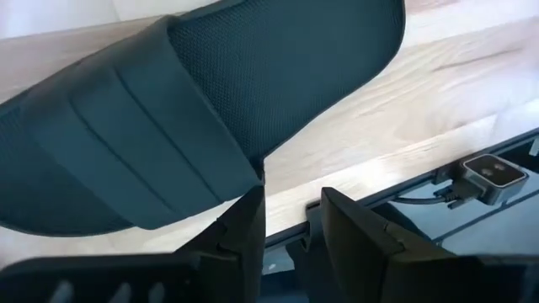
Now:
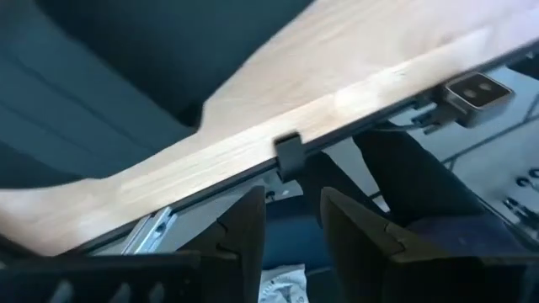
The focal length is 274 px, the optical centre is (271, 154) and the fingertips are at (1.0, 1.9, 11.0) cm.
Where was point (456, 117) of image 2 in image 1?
[476, 194]
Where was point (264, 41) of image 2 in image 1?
[322, 109]
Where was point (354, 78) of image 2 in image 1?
[385, 150]
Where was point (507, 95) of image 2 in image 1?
[523, 177]
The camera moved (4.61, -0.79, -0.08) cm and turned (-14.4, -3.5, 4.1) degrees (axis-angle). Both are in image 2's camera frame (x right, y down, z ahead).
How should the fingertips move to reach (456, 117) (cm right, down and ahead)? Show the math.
Match in image 1: (476, 194)
Lens distortion: small
Corrected for the turn = (476, 194) rotated by (14.4, 3.5, -4.1) degrees = (504, 109)
Parallax in x = 504 - 456 = 48 px
Pixels from centre = 504 - 271 = 233 px
Depth = (focal length · move right - pixels from centre · move ahead) / parallax = (274 · 4.61 - 233 · (-0.08)) / 48 = (1263.14 - (-18.64)) / 48 = 1281.78 / 48 = 26.7 cm
Right of the camera ≈ 18.2 cm
Down from the camera ≈ -3.6 cm
Offset = (right, down, depth) - fingertips = (18.2, -3.6, 26.7) - (1.0, 1.9, 11.0) = (17.2, -5.5, 15.7) cm
Is that point where the fingertips would close? no
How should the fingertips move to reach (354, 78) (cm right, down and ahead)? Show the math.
Match in image 1: (385, 150)
Lens distortion: small
Corrected for the turn = (385, 150) rotated by (14.4, 3.5, -4.1) degrees = (407, 69)
Parallax in x = 407 - 354 = 53 px
Pixels from centre = 407 - 271 = 136 px
Depth = (focal length · move right - pixels from centre · move ahead) / parallax = (274 · 4.61 - 136 · (-0.08)) / 53 = (1263.14 - (-10.88)) / 53 = 1274.02 / 53 = 24.0 cm
Right of the camera = (x - centre x) · depth / focal length = (354 - 271) · 24.0 / 274 = 7.3 cm
Down from the camera = (y - centre y) · depth / focal length = (78 - 154) · 24.0 / 274 = -6.7 cm
Offset = (right, down, depth) - fingertips = (7.3, -6.7, 24.0) - (1.0, 1.9, 11.0) = (6.3, -8.6, 13.0) cm
Is that point where the fingertips would close? no
